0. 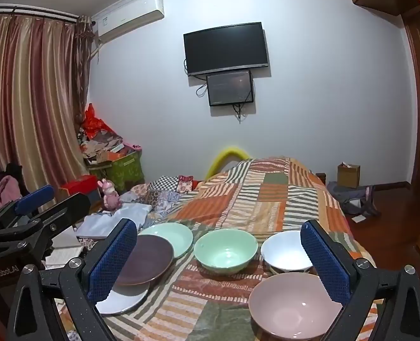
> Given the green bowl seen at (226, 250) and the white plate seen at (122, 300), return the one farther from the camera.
the green bowl
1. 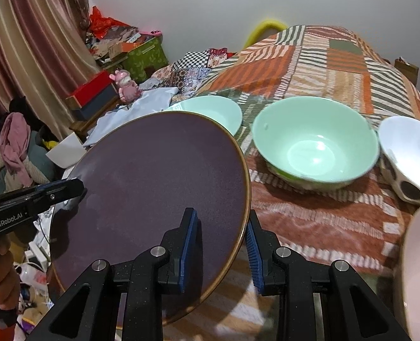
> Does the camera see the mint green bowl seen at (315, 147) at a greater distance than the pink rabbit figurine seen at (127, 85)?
no
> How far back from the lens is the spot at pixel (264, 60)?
0.45 meters
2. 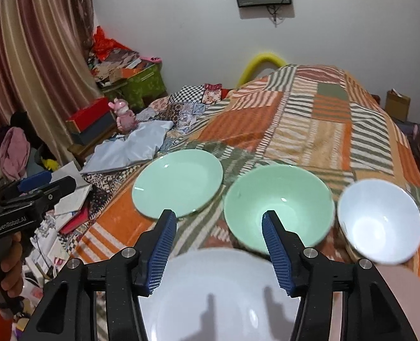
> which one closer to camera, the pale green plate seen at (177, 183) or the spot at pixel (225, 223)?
the spot at pixel (225, 223)
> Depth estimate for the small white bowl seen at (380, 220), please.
0.21 meters
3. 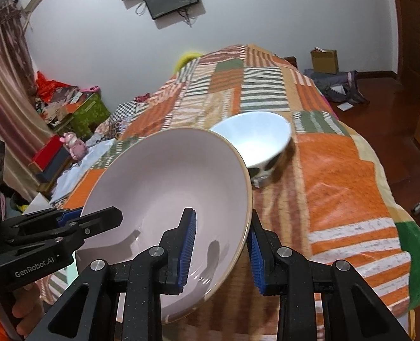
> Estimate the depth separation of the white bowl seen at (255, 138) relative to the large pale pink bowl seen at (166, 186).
0.14 meters
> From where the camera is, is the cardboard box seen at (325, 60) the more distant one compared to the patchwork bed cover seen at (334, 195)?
yes
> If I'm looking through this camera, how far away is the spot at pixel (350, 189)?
0.18 meters
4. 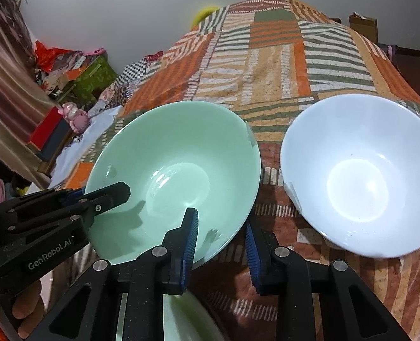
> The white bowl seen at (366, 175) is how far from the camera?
0.13 meters
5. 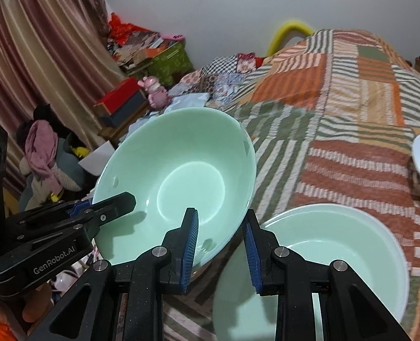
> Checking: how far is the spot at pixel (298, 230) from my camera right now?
0.18 meters
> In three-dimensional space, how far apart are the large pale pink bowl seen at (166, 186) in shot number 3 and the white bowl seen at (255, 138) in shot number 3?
0.20 meters
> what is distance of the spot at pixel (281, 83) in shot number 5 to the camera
0.43 meters
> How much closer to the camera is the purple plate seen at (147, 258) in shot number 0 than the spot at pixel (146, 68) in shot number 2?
1.07 meters
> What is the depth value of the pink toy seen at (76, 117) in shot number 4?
0.86 meters
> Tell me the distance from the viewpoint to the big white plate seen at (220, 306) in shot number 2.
0.19 meters
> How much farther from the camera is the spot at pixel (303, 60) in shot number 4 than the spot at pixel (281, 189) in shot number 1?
0.07 meters
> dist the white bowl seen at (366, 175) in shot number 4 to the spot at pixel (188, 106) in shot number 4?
0.17 meters
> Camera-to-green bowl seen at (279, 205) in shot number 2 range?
0.29 meters
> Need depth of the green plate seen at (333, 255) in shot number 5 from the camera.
0.15 meters
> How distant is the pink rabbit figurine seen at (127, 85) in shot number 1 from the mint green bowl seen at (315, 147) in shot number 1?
1.03 meters
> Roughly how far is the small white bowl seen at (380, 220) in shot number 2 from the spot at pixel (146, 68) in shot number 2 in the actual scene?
1.84 meters
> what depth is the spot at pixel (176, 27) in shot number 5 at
1.46 meters
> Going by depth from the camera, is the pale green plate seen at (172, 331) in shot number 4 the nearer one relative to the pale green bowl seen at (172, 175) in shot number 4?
yes
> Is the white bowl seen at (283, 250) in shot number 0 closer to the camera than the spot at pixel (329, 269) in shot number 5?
no
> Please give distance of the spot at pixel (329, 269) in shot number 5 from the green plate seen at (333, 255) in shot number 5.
0.13 meters
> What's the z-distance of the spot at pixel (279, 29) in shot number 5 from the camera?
1.16 meters
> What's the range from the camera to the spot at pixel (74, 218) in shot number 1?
0.15 meters
